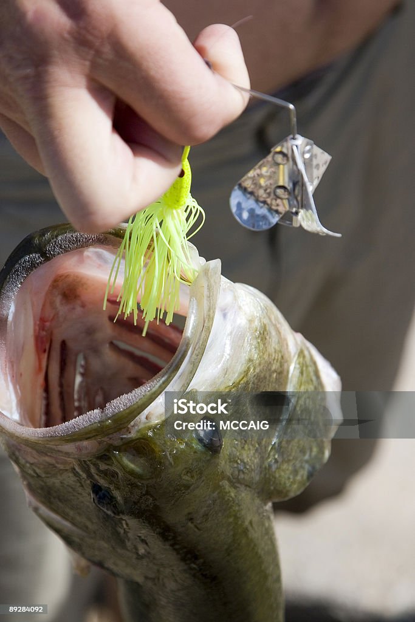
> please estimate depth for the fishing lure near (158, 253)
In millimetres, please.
401 millimetres.
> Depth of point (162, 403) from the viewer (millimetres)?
384 millimetres.
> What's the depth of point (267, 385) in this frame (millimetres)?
440 millimetres.
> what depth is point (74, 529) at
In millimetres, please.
444 millimetres.
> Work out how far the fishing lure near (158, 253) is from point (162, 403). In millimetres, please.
57 millimetres.
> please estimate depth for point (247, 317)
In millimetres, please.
425 millimetres.
